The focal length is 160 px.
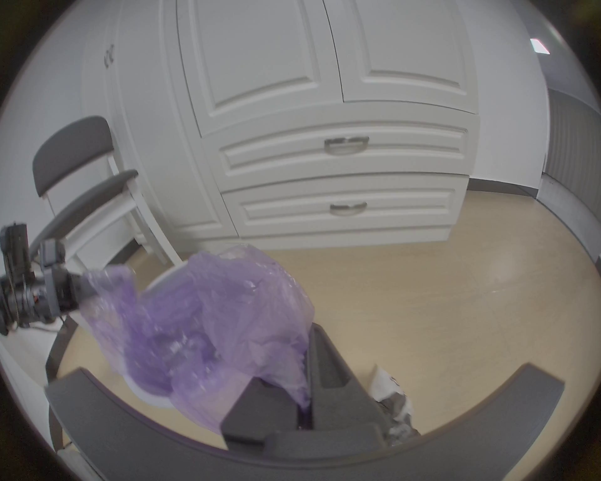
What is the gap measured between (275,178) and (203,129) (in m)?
0.263

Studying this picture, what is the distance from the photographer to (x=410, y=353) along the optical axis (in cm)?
26.2

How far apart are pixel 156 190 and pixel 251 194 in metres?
0.437

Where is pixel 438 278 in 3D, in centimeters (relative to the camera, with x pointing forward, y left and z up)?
(38.8, -41.2, -11.1)

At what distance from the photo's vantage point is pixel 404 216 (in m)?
0.457

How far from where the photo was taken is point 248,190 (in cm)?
47.7

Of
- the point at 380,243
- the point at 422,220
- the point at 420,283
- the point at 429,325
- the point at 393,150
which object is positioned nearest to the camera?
the point at 429,325

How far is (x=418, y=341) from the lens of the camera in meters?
0.276

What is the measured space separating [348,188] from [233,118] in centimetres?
37.1

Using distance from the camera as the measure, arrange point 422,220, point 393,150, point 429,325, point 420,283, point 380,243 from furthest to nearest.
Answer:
point 380,243
point 422,220
point 420,283
point 393,150
point 429,325

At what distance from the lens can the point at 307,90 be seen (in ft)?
0.968

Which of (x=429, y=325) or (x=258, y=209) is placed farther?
(x=258, y=209)

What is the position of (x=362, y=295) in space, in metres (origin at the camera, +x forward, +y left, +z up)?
(0.409, -0.168, -0.146)

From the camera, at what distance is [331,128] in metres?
0.341

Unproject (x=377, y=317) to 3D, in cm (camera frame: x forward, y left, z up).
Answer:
(34.9, -18.8, -18.5)

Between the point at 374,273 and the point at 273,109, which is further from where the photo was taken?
the point at 374,273

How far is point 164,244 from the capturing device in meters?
0.382

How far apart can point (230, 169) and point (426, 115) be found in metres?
0.556

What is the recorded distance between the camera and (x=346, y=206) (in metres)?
0.462

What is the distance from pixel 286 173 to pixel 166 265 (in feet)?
2.459

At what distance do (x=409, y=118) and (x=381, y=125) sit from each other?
78mm

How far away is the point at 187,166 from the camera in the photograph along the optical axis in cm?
44.0

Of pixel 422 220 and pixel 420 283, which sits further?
pixel 422 220
